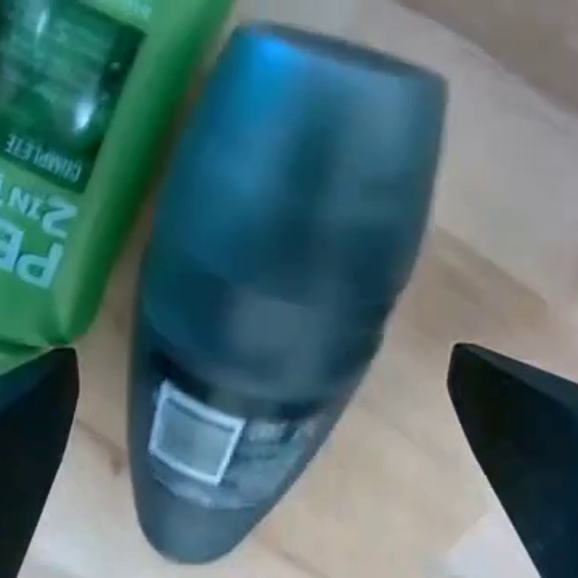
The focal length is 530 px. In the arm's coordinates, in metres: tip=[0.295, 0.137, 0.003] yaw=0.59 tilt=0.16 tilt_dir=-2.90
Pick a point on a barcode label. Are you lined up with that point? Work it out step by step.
Barcode label: at (195, 432)
Spot straight below the gripper: (278, 376)
Offset right in the picture ≈ -0.014 m
Offset up in the picture ≈ -0.003 m
Picture right, in the arm's axes = (cos(yaw), sin(yaw)) = (cos(0.59), sin(0.59)) = (0.831, 0.556)
Picture up, in the arm's axes = (-sin(yaw), cos(yaw)) = (-0.556, 0.831)
Move = offset right × picture right + offset up × picture up = -0.014 × (0.831, 0.556) + (-0.003) × (-0.556, 0.831) = (-0.010, -0.010) m
Goal = tip + move = (0.295, 0.137) + (-0.010, -0.010) = (0.285, 0.127) m
Length of the move = √((-0.010)² + (-0.010)²) = 0.014 m
Lined up (within 0.02 m)? 0.014 < 0.02, so yes
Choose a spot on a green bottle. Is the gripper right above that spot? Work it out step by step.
Green bottle: at (85, 61)
Spot straight below the gripper: (278, 376)
Offset right in the picture ≈ -0.031 m
Offset up in the picture ≈ 0.060 m
Picture right, in the arm's axes = (cos(yaw), sin(yaw)) = (cos(0.59), sin(0.59)) = (0.831, 0.556)
Picture up, in the arm's axes = (-sin(yaw), cos(yaw)) = (-0.556, 0.831)
Move = offset right × picture right + offset up × picture up = -0.031 × (0.831, 0.556) + 0.060 × (-0.556, 0.831) = (-0.059, 0.033) m
Goal = tip + move = (0.295, 0.137) + (-0.059, 0.033) = (0.236, 0.170) m
Length of the move = √((-0.059)² + 0.033²) = 0.068 m
Lined up (within 0.02 m)? 0.068 ≥ 0.02, so no
